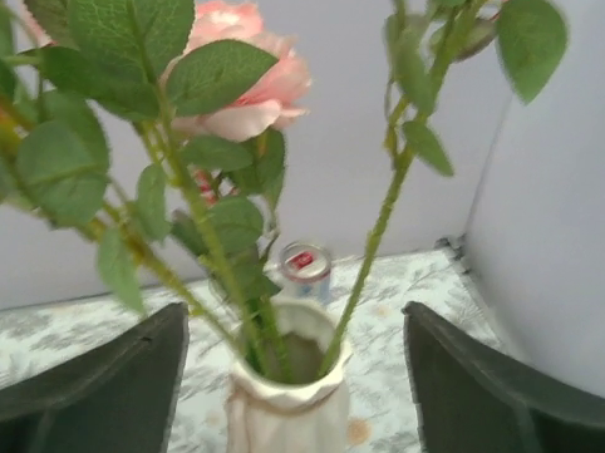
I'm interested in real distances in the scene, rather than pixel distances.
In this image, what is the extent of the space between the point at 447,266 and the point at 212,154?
20.53 inches

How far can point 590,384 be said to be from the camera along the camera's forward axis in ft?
1.61

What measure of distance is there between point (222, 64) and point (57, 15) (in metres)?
0.05

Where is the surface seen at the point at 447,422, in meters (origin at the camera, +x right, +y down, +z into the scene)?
(0.031, 0.042, 0.103)

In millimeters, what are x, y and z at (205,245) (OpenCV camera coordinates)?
(-46, 9, 231)

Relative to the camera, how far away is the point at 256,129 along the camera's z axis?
0.20m

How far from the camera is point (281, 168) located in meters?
0.26

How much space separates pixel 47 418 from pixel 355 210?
58.2cm

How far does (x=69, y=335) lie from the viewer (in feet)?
1.83

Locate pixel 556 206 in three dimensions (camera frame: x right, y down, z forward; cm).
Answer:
(26.7, -2.1, 51.8)

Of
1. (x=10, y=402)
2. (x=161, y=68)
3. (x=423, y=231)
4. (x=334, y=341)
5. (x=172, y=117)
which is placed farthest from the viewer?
(x=423, y=231)

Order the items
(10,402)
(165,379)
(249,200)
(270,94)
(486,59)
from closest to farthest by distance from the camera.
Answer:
1. (10,402)
2. (165,379)
3. (270,94)
4. (249,200)
5. (486,59)

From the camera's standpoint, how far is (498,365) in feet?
0.31

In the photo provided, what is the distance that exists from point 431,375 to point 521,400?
0.138ft

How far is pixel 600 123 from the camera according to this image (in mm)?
453

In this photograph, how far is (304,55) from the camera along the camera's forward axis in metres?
0.49

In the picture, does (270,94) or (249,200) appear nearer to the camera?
(270,94)

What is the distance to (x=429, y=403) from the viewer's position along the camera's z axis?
117mm

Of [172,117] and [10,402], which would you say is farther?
[172,117]

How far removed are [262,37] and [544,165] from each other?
17.07 inches

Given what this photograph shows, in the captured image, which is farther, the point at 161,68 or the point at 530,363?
the point at 530,363

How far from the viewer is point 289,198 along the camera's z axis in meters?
0.60
